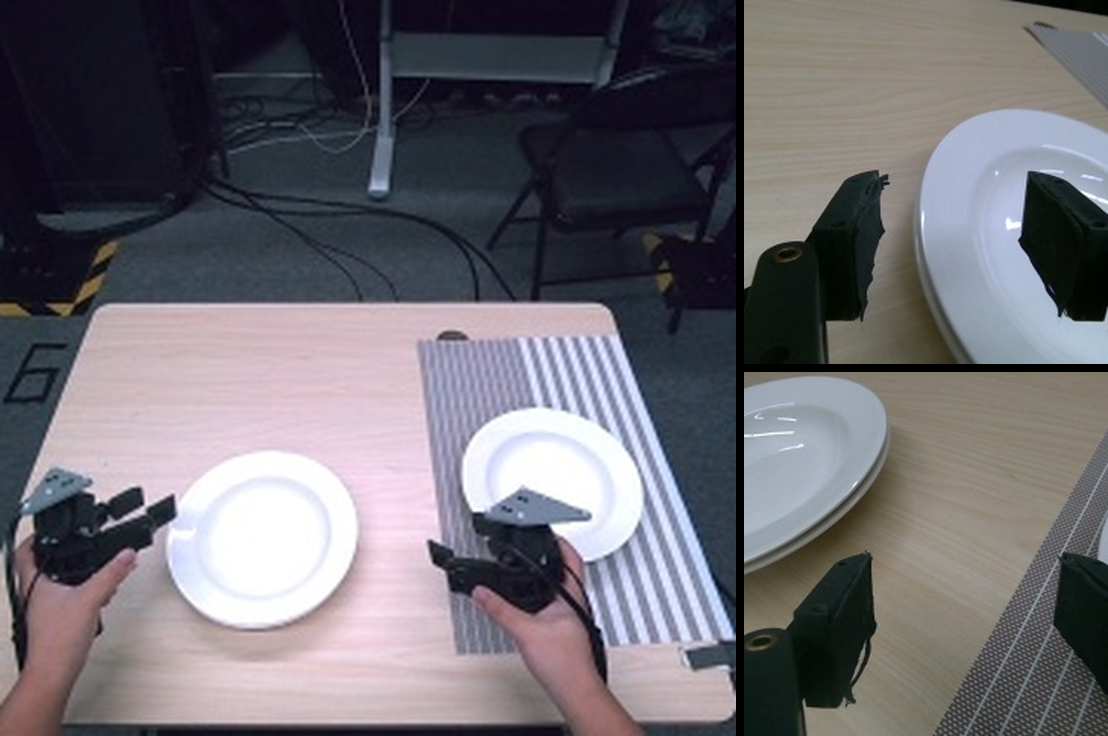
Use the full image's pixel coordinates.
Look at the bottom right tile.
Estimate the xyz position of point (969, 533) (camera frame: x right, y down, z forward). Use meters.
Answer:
(0.029, -0.014, 0.217)

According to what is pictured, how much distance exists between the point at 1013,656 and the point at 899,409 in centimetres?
25.9

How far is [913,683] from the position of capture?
6.55 inches

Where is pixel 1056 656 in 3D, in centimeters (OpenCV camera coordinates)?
(6.4, 5.0, 15.8)

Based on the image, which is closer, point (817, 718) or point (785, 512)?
point (817, 718)

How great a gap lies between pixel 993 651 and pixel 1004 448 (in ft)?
0.547

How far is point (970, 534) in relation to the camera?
0.217 meters

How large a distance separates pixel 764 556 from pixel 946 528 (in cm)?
11.2

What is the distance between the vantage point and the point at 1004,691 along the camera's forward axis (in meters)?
0.154

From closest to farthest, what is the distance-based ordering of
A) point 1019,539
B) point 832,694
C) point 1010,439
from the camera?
point 832,694
point 1019,539
point 1010,439

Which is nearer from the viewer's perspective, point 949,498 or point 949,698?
point 949,698

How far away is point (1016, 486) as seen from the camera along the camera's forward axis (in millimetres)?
235

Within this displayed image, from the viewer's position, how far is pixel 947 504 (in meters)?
0.236

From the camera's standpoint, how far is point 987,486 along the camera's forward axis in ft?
0.788

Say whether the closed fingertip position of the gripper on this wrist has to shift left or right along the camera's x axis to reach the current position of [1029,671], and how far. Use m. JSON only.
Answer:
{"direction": "right", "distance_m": 0.038}

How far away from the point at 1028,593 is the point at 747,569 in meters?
0.154

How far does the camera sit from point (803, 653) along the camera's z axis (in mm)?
71

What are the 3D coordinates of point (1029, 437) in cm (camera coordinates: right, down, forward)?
(8.4, -9.4, 26.3)

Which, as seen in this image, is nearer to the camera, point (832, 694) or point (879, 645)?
point (832, 694)

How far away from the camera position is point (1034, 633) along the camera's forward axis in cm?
16.7

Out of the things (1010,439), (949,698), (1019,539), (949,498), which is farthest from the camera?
(1010,439)

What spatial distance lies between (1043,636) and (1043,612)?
1.4 cm

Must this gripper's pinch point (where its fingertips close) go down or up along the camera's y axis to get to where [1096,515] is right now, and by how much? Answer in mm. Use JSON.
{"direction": "up", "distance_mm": 33}

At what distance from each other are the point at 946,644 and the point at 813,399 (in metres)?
0.229

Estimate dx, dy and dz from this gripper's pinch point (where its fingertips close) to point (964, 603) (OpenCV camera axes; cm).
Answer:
(1.0, 2.0, 7.6)

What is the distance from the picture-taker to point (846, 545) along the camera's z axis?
229 mm

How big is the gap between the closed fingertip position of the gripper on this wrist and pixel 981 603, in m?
0.079
